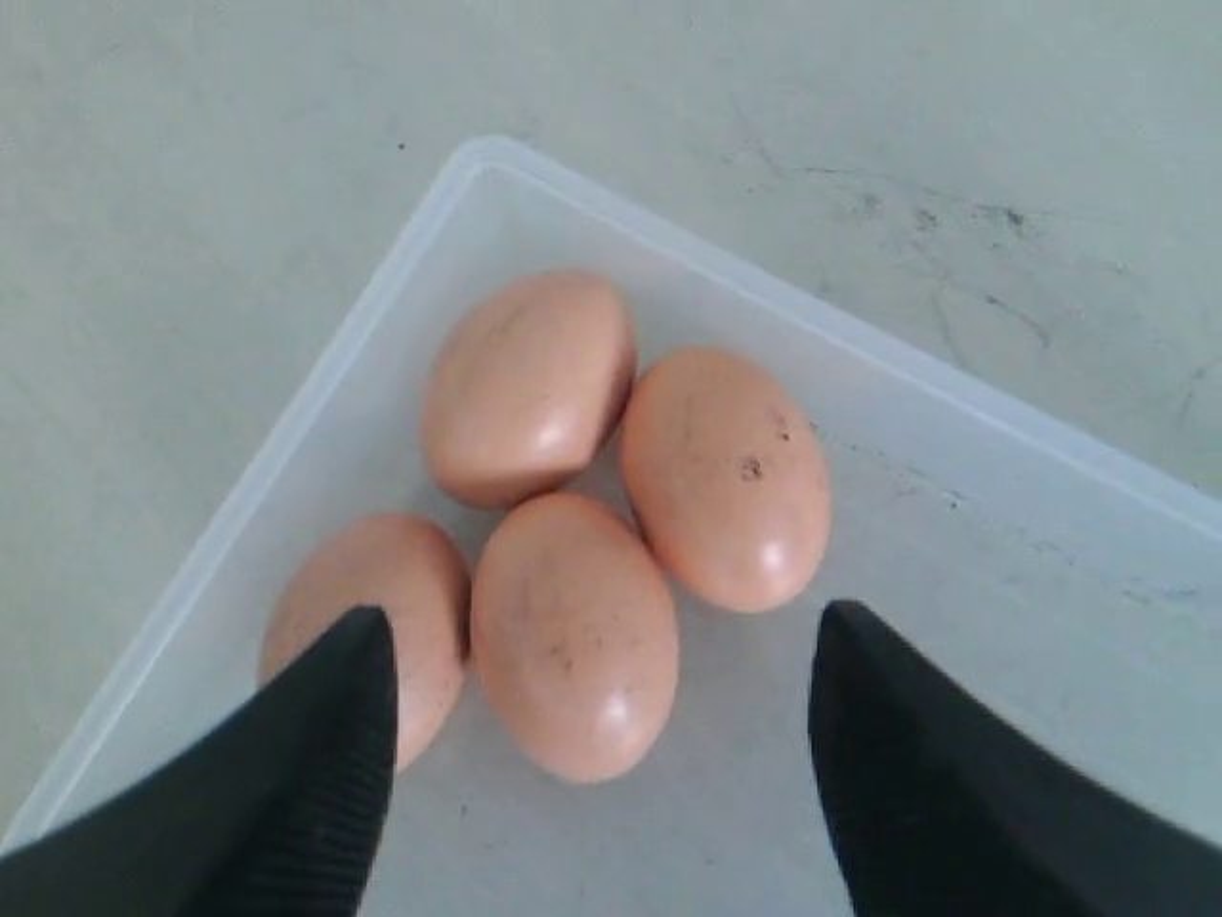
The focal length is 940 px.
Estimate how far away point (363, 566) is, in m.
0.19
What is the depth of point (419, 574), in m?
0.19
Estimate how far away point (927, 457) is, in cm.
22.9
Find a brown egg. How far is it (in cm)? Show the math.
Pixel: (575, 629)
Opposite edges: (574, 493), (574, 780)
Span in pixels = 780 - 493 = 287 px
Physical span ~ 5.5 cm
Depth = focal length * physical span / span in pixels = 940 * 5.5 / 287 = 18.0 cm
